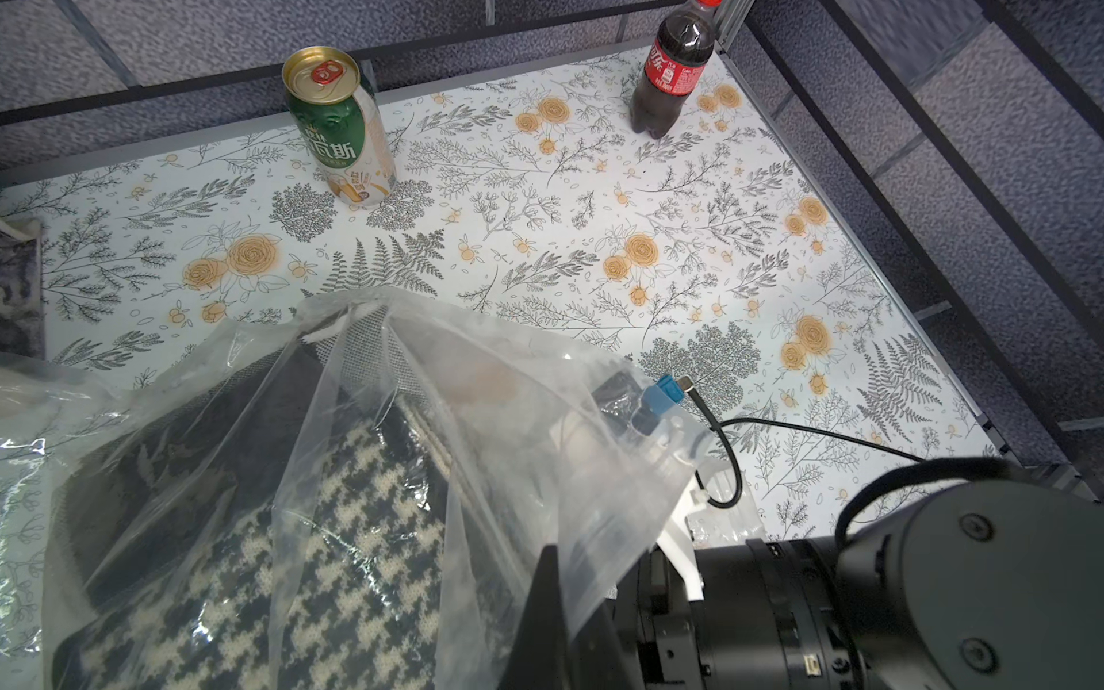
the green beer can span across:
6.2 centimeters
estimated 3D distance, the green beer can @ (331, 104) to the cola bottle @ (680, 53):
33.6 centimeters
